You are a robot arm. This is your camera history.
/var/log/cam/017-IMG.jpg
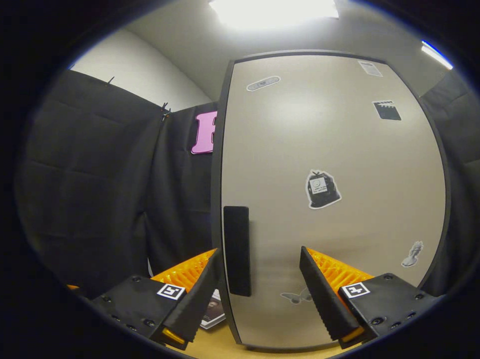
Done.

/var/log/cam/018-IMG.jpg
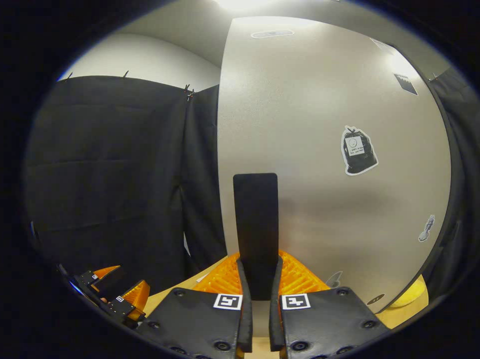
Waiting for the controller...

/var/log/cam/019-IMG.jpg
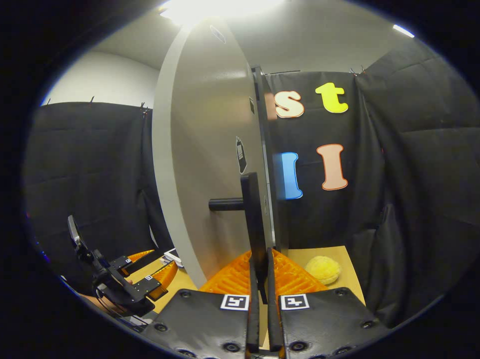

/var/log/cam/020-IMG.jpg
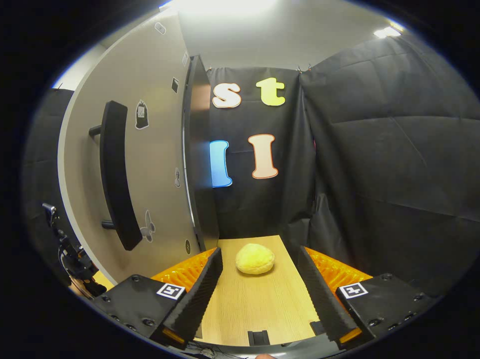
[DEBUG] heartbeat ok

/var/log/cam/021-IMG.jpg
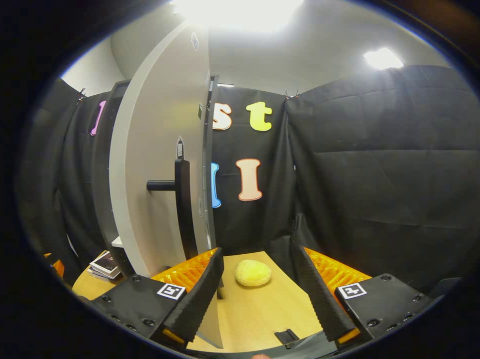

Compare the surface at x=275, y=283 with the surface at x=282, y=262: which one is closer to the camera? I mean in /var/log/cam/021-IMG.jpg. The surface at x=275, y=283 is closer to the camera.
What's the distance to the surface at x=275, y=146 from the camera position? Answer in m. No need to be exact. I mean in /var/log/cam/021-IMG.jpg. Roughly 1.08 m from the viewpoint.
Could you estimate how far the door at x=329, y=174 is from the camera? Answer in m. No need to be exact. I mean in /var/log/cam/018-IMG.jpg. Looks like 0.15 m.
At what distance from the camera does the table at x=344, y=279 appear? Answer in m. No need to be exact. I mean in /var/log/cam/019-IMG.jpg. Its depth is about 0.45 m.
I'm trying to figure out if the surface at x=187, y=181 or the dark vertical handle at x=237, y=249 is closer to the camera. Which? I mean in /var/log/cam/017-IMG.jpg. Should be the dark vertical handle at x=237, y=249.
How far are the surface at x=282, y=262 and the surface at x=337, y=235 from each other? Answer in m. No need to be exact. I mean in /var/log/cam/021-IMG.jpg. It comes to 0.48 m.
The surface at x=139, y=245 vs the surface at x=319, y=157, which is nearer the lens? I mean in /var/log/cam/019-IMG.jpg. It's the surface at x=319, y=157.
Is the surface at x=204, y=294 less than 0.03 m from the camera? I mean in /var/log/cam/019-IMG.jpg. No.
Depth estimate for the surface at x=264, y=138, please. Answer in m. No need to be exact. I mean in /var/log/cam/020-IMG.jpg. Roughly 0.93 m from the viewpoint.
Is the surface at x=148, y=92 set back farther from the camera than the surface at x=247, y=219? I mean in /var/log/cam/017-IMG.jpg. Yes.
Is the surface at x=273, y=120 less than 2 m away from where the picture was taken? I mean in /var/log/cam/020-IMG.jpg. Yes.
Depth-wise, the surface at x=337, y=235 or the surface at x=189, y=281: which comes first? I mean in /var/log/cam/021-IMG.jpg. The surface at x=189, y=281 is closer to the camera.
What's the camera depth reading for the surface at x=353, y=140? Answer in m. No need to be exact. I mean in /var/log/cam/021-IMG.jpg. I'd estimate 0.63 m.
